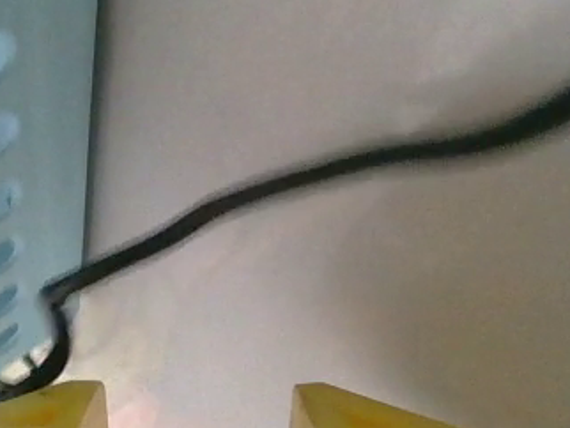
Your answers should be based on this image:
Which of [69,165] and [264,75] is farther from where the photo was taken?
[69,165]

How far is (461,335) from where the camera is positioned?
3.43 inches

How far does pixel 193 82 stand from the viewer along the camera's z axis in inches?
3.90

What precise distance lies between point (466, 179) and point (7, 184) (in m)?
0.069

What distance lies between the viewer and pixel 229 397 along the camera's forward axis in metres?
0.137

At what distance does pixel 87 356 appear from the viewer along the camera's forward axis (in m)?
0.185

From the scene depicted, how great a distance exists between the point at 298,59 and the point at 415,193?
21 mm

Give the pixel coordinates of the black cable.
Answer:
(333, 167)

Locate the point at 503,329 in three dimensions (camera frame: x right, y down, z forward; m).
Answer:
(0.024, 0.013, 0.082)

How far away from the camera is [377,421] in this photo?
82 millimetres

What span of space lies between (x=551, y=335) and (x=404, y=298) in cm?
1.8

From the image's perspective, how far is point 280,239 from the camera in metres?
0.102

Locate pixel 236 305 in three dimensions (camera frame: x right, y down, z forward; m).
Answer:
(-0.009, 0.015, 0.120)

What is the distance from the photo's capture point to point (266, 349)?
0.120m

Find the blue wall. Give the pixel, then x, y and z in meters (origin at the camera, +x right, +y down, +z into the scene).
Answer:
(34, 7), at (-0.033, -0.027, 0.086)

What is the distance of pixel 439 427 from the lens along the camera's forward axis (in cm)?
8.1

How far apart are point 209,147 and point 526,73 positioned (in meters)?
0.051

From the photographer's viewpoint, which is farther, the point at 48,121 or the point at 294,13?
the point at 48,121
